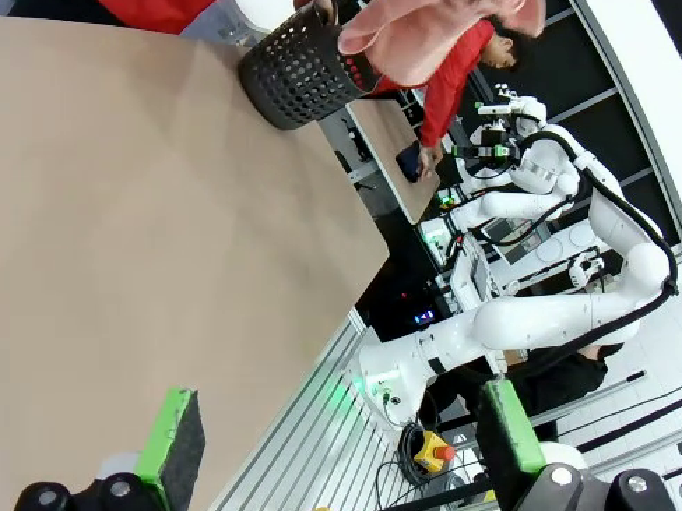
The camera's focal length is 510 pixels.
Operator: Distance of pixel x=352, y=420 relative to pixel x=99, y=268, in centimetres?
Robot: I'd say 70.8 centimetres.
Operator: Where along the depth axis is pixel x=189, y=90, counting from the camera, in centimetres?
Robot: Around 76.3 centimetres.
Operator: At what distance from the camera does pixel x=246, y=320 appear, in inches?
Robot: Maybe 25.4 inches.
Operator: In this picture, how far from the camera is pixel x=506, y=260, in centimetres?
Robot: Looks like 312.5 centimetres.
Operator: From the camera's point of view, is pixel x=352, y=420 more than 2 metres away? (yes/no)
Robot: no
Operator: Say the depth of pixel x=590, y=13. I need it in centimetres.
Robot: I'd say 372.8 centimetres.
